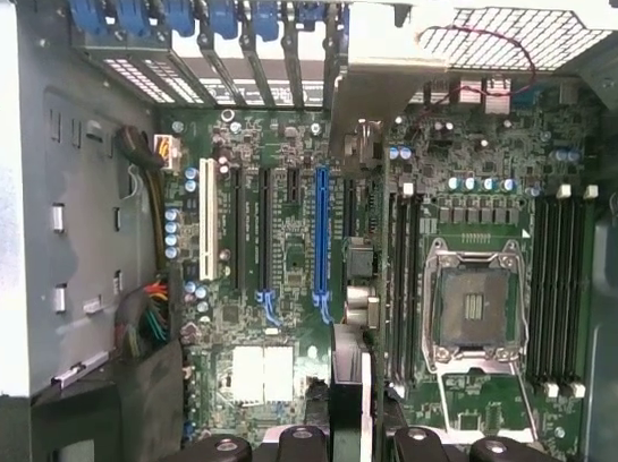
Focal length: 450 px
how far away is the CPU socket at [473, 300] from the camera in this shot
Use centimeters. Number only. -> 34
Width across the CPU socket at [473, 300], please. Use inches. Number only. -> 3
